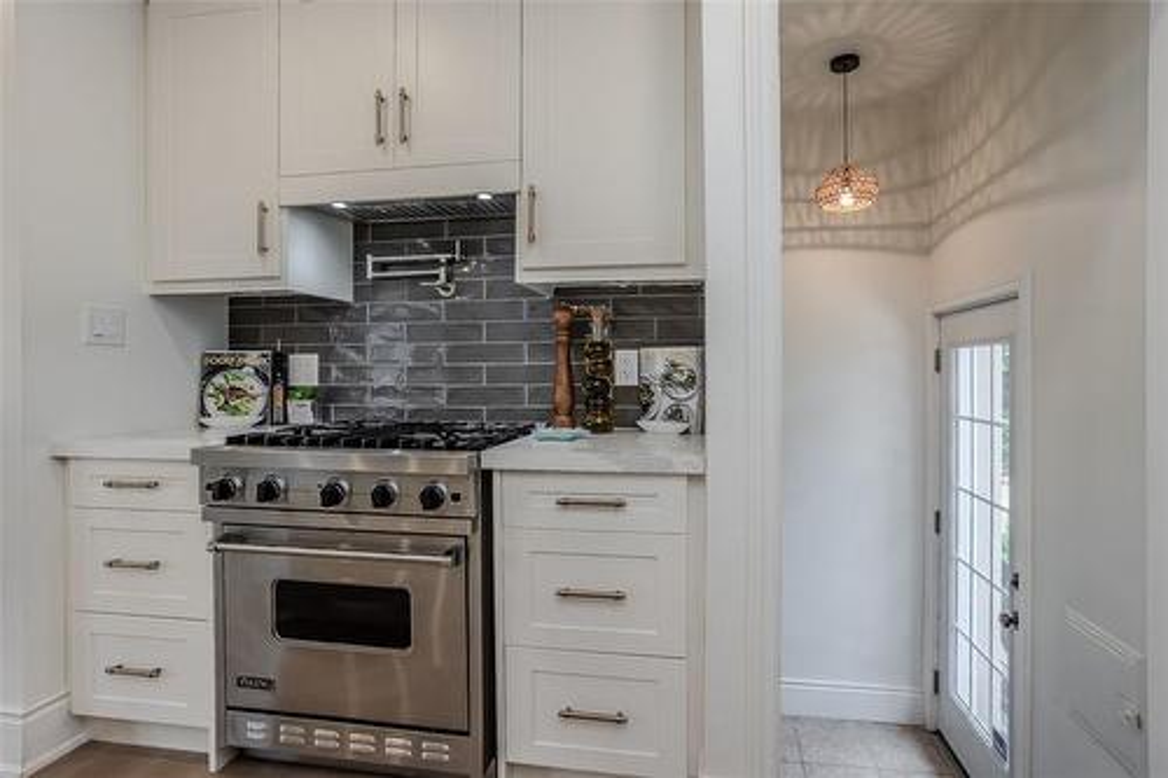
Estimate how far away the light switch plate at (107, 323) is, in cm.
217.4
